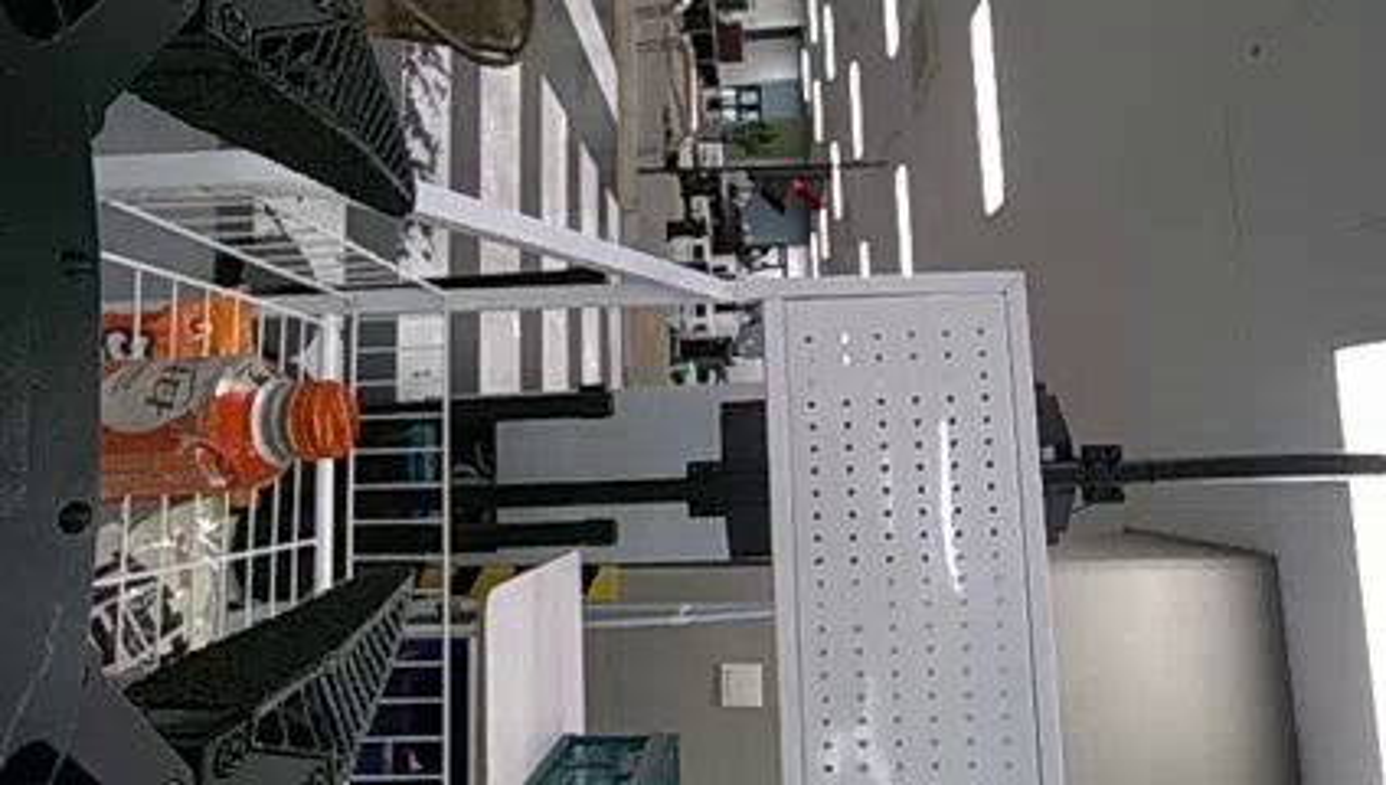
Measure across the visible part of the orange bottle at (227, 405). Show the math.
True size ~ 6.2 cm
Opposite edges: (225, 357), (232, 491)
Size in the image = sqrt((232 - 225)**2 + (491 - 357)**2) = 134 px
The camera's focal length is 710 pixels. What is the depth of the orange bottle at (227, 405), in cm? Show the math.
Distance from the camera = focal length * true size / size in the image = 710 * 6.2 / 134 = 32.9 cm
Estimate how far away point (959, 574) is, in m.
0.50
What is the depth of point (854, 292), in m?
0.52
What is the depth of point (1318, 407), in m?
1.90
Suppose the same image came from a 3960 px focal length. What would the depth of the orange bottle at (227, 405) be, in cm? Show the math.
Distance from the camera = focal length * true size / size in the image = 3960 * 6.2 / 134 = 183.2 cm
